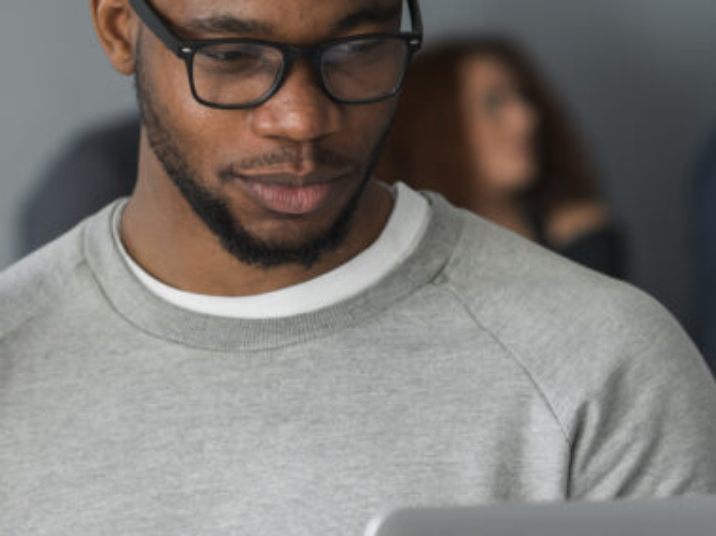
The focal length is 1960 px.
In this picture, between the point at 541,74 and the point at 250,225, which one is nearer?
the point at 250,225

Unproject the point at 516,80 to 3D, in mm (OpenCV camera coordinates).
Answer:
(271, -322, 3393)

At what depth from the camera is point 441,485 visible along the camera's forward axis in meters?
1.32

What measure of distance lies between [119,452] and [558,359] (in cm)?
31

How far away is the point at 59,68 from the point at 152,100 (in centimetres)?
219

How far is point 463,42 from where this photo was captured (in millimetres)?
3405

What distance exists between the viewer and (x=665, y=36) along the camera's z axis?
12.2ft

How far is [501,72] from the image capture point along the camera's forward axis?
11.1ft

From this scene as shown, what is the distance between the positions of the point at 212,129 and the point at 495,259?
0.78 feet

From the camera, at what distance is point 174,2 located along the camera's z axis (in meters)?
1.30

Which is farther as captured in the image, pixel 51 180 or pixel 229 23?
pixel 51 180

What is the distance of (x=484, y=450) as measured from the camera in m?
1.33

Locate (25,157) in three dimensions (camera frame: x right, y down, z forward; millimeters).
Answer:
(-593, -197, 3472)

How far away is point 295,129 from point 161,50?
0.38 feet

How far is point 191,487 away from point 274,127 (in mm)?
260

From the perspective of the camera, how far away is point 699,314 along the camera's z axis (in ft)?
11.6

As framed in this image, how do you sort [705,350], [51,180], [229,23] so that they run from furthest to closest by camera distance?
[705,350], [51,180], [229,23]

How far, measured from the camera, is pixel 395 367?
4.47 ft

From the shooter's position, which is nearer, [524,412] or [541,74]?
[524,412]

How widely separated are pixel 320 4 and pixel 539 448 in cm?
33

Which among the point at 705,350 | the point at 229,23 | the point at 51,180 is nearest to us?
the point at 229,23

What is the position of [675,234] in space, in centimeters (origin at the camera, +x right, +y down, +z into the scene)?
(60, -6, 376)

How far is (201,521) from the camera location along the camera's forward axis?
1337mm
